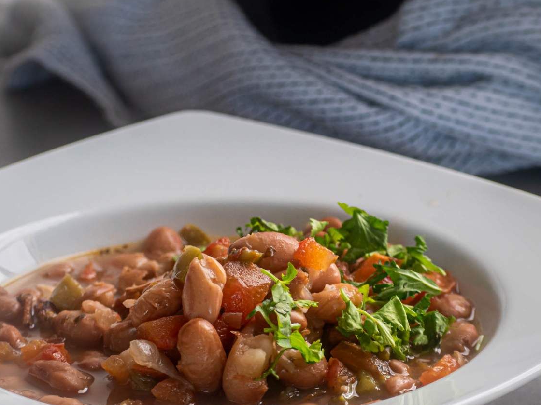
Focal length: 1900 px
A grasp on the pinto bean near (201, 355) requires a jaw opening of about 0.010 m.
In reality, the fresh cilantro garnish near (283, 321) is 0.016 m wide.
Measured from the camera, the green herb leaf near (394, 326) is 0.454 m away.
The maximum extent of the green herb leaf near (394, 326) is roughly 0.026 m.
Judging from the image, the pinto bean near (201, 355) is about 0.017 m long.
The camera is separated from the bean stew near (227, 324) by 0.450 m.
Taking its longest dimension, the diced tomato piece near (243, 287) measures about 0.015 m.
